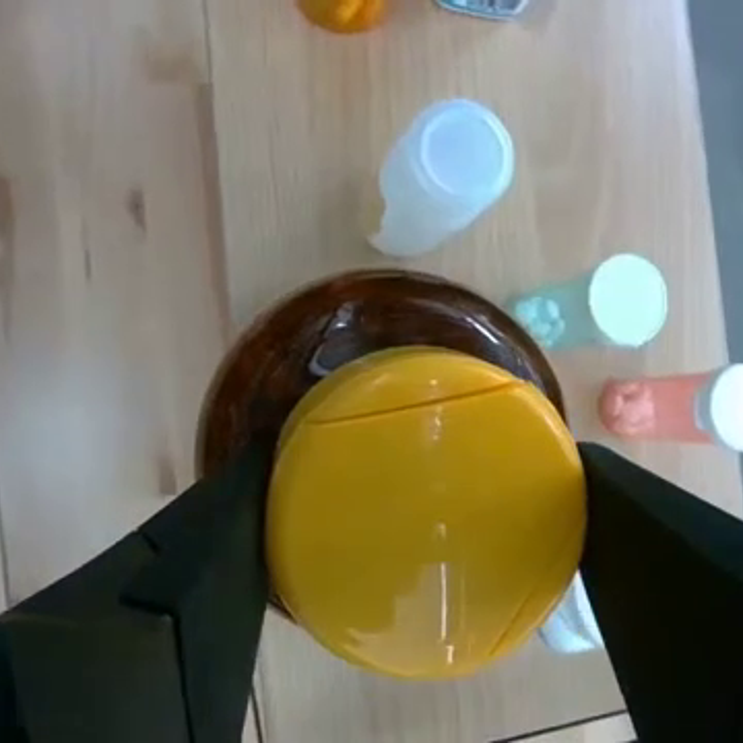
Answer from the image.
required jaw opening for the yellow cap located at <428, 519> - 5 centimetres.
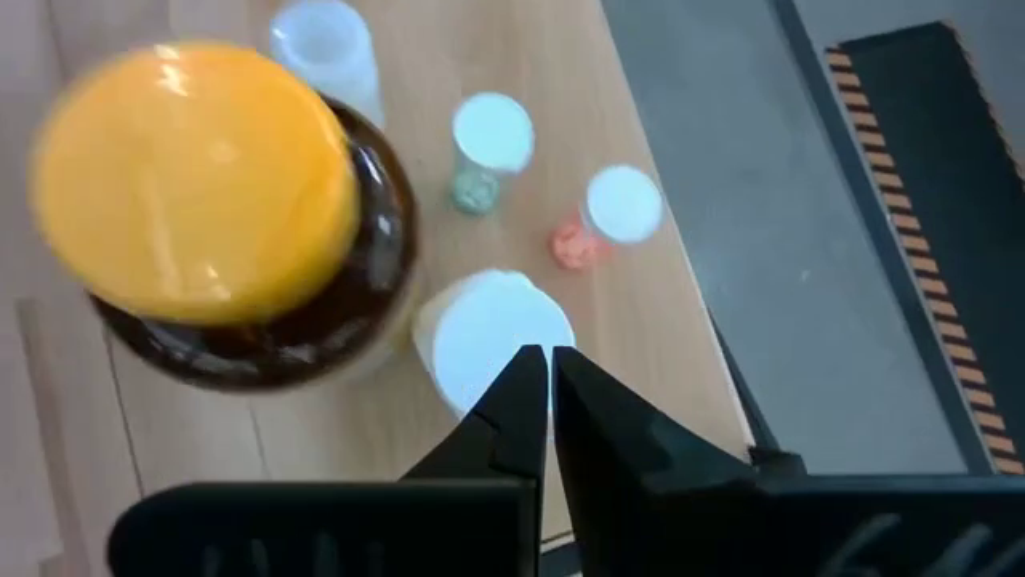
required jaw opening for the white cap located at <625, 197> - 3 centimetres.
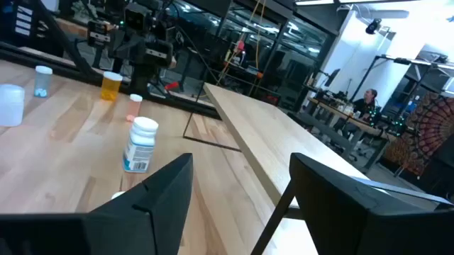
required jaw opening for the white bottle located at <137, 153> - 4 centimetres.
